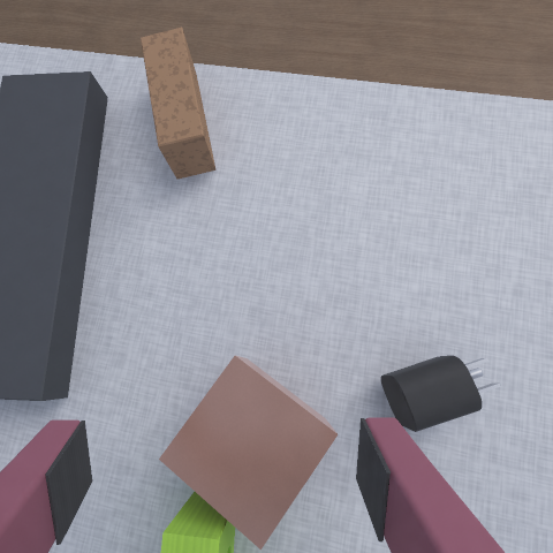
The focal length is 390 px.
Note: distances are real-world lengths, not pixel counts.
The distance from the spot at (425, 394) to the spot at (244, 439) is 8.7 centimetres.
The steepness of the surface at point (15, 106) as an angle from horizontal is 0°.
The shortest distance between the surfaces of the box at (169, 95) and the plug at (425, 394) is 16.4 centimetres.
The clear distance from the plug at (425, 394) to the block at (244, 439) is 3.6 centimetres.
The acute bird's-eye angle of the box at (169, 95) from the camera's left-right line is 77°.
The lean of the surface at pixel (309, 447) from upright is 90°.
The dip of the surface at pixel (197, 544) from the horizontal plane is 0°.
